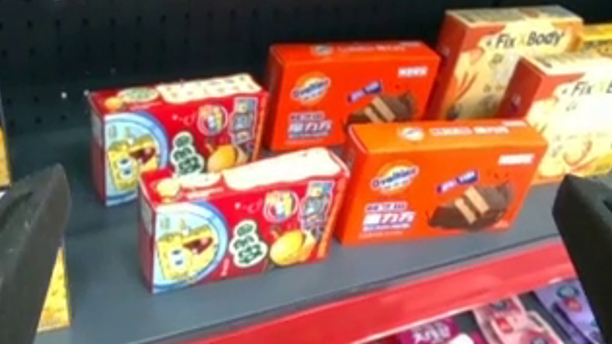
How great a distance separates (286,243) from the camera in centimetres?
50.1

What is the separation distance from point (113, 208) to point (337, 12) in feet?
1.113

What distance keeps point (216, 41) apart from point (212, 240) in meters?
0.283

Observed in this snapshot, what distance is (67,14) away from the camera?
58.2cm

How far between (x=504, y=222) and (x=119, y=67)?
40.6 cm

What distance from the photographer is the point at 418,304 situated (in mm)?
556

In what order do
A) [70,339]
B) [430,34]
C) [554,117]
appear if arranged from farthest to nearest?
[430,34], [554,117], [70,339]

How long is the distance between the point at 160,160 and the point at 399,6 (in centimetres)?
36.2

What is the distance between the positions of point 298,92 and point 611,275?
1.735 feet

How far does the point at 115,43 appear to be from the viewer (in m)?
0.620

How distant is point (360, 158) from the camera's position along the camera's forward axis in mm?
508

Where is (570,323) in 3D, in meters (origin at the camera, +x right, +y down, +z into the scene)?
(0.457, 0.265, 1.107)

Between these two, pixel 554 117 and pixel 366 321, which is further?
pixel 554 117

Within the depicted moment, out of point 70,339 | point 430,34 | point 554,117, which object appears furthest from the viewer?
point 430,34

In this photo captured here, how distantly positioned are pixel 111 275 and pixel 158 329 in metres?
0.067

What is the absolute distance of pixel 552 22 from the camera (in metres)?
0.706

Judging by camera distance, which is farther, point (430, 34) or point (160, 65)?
point (430, 34)

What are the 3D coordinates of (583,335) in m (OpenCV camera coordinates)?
(0.472, 0.280, 1.086)

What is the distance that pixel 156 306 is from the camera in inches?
18.33

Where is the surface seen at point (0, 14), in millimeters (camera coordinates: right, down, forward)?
(-271, -140, 556)

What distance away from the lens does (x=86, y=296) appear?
0.463m

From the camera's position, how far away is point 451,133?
53.9 cm
